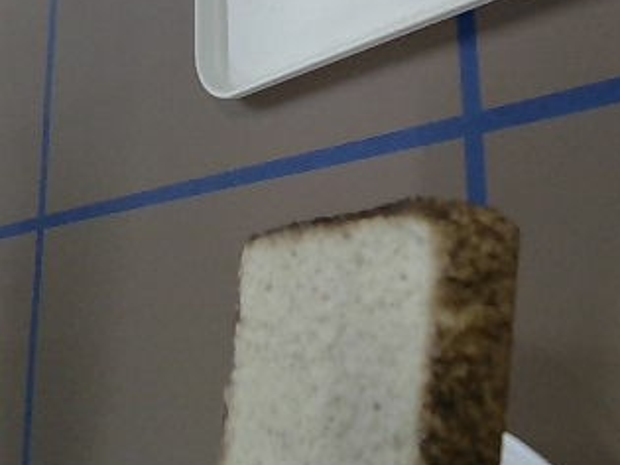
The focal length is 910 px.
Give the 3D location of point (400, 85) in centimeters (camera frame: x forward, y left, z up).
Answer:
(42.7, -4.3, 7.0)

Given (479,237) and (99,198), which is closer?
(479,237)

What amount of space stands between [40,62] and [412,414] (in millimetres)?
635

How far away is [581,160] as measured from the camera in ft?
1.154

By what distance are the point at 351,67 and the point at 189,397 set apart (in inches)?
8.26

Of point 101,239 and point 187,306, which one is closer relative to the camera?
point 187,306

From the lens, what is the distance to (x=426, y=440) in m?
0.143

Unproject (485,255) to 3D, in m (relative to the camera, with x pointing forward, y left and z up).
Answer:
(0.150, -0.029, -0.004)

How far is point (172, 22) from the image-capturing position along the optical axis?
581mm

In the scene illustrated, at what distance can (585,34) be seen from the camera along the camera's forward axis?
13.92 inches

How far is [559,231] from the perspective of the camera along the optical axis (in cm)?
35.7

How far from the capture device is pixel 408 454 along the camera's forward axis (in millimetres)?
144

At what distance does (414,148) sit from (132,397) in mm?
259

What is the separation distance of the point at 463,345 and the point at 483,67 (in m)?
0.265

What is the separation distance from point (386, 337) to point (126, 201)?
468 millimetres

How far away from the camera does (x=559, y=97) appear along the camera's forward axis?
361 mm

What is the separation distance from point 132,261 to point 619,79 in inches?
13.59

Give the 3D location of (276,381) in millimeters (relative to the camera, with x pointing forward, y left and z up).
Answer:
(172, 6, -27)

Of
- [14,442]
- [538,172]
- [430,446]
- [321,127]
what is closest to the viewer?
[430,446]

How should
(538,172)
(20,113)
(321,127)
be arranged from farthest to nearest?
(20,113) → (321,127) → (538,172)

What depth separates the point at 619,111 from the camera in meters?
0.341

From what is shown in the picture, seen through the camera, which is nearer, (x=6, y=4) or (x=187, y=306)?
(x=187, y=306)

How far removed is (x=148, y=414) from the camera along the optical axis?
1.827 feet
